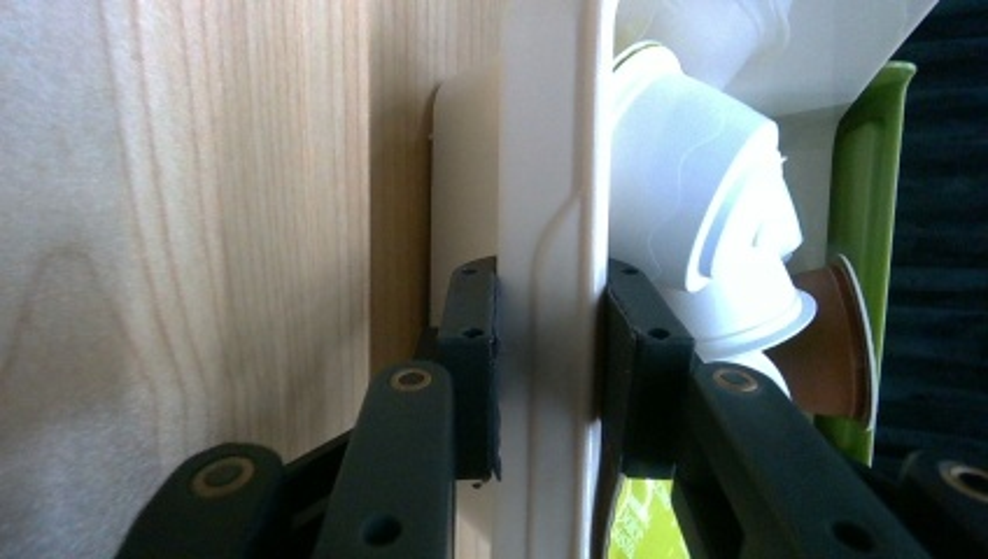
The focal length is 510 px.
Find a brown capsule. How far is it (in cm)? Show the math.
Position in the image: (835, 350)
Edge pixels: (819, 269), (819, 413)
Span in the image = 413 - 269 = 144 px
Real span ≈ 5.2 cm
Depth = focal length · real span / span in the image = 510 · 5.2 / 144 = 18.4 cm
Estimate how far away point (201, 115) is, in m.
0.077
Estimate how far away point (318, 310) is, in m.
0.103
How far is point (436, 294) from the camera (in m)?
0.133
